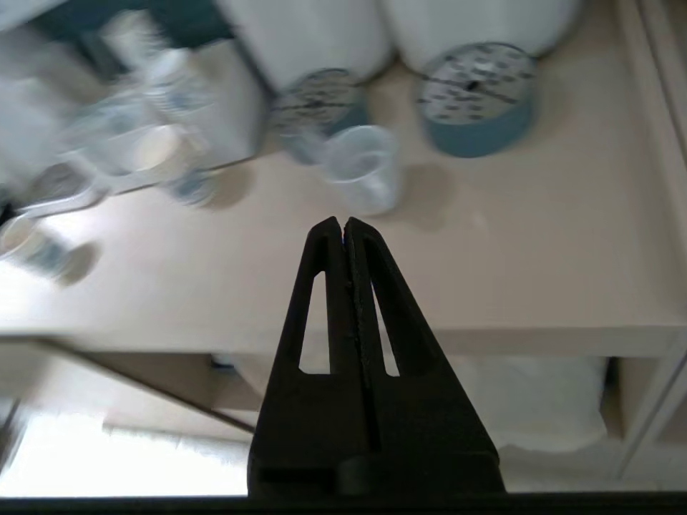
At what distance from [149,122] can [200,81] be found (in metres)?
0.11

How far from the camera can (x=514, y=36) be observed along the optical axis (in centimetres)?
50.0

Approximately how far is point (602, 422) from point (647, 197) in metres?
0.47

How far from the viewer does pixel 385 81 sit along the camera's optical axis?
0.62 metres

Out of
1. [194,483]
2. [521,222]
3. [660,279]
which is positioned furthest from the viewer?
[194,483]

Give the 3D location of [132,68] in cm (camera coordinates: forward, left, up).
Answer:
(60.2, 28.5, 25.5)

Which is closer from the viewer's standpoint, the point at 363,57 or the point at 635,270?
the point at 635,270

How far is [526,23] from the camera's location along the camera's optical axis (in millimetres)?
492

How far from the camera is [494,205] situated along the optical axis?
467 millimetres

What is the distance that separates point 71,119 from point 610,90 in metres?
0.70

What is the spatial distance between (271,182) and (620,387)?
0.59m

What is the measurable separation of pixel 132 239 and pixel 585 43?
0.63 metres

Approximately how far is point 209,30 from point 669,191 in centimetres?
57.1

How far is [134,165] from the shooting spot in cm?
66.6

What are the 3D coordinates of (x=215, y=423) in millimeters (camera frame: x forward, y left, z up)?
(1097, 310, -399)

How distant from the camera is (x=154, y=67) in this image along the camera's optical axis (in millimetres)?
582

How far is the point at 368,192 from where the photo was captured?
18.07 inches

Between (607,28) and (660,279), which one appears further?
(607,28)

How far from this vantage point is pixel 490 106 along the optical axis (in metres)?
0.47

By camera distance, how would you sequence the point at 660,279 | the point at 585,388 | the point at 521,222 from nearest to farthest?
the point at 660,279, the point at 521,222, the point at 585,388

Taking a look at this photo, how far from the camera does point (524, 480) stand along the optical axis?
1.07 m

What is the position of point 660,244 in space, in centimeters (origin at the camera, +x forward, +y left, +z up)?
(38.9, -25.0, 1.0)

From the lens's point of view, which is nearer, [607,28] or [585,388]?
[607,28]
